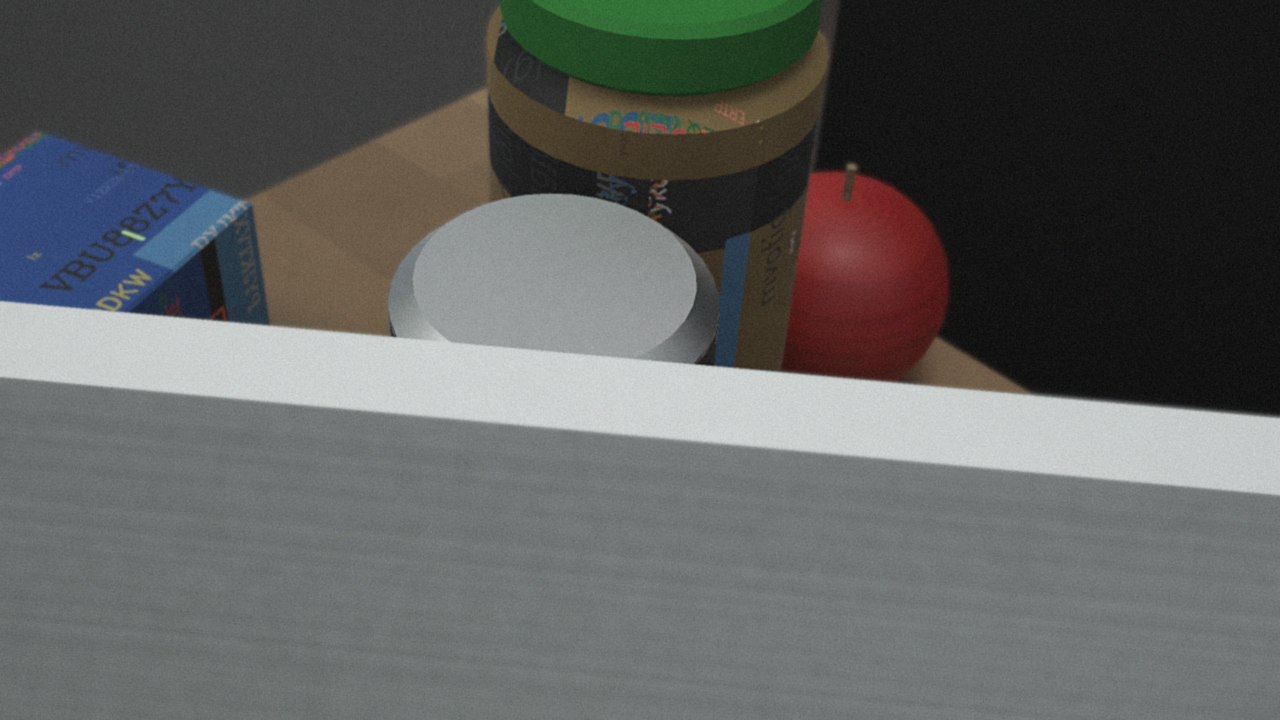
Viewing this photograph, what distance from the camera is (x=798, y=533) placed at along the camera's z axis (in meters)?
0.173

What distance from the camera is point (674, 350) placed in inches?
9.13

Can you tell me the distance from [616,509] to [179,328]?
0.177 feet

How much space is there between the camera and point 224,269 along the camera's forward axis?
1.162ft

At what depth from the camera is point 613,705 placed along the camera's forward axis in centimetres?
19.7

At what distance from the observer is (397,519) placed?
177 mm

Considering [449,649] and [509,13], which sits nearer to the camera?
[449,649]

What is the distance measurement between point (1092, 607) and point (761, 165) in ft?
0.440

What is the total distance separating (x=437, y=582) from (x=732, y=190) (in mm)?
129

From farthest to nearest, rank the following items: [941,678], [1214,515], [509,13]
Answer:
[509,13]
[941,678]
[1214,515]

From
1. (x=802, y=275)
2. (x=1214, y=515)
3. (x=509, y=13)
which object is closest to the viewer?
(x=1214, y=515)

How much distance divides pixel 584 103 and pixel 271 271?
0.649 ft

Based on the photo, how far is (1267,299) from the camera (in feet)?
1.996

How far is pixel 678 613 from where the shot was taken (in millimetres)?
184

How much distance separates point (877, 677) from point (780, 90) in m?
0.132

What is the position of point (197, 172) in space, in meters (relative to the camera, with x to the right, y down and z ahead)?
(-0.485, -0.206, 1.666)

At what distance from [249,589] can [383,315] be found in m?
0.255

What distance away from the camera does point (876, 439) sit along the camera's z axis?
16.6 cm

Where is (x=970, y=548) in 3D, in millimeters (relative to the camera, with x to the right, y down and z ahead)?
(37, 21, 172)

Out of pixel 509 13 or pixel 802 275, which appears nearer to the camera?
pixel 509 13

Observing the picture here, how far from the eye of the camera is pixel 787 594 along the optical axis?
18.0 centimetres

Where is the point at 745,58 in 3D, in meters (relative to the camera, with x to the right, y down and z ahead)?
(0.019, -0.054, 0.274)
